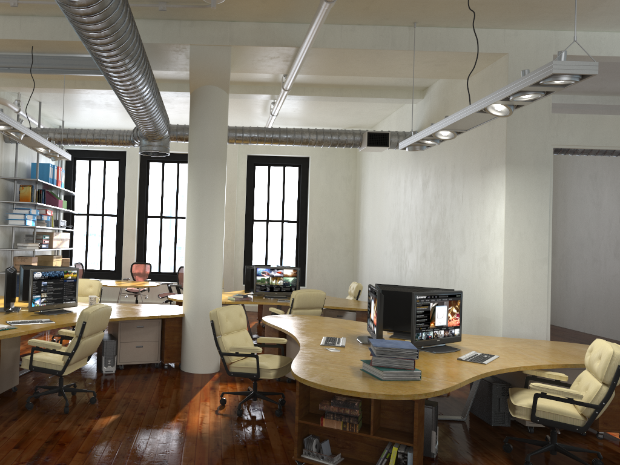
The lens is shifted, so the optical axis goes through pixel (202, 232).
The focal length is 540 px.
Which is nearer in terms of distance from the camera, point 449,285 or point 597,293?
point 449,285

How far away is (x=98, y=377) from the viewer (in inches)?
256

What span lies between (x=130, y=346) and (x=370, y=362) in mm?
3688

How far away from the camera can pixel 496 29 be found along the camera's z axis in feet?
21.7

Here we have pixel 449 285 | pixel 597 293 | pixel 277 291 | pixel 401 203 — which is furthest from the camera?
pixel 597 293

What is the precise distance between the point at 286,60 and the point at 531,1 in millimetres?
2795

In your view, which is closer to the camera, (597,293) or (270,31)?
(270,31)

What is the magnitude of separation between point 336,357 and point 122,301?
31.1ft

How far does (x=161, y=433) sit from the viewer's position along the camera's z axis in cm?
468

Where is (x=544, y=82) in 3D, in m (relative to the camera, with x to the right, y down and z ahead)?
(2.36, -1.04, 3.72)

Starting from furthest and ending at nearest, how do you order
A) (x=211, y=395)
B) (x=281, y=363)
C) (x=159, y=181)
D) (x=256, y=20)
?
(x=159, y=181) → (x=256, y=20) → (x=211, y=395) → (x=281, y=363)

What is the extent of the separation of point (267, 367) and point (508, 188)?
3895mm

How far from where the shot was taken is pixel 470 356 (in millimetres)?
4785

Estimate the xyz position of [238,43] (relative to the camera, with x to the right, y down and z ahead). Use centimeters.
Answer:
(44, -235, 667)

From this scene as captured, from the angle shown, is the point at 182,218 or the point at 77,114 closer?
the point at 77,114

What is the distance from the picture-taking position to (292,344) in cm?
651

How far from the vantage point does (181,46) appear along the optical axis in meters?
6.78

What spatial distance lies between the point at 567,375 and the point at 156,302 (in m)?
9.63

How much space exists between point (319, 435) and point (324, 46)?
4.64m

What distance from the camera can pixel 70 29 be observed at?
22.0ft

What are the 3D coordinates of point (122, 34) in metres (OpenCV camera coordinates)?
(-0.68, -1.68, 4.55)

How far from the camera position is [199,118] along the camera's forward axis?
6.97 metres

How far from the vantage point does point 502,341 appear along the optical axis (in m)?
5.69
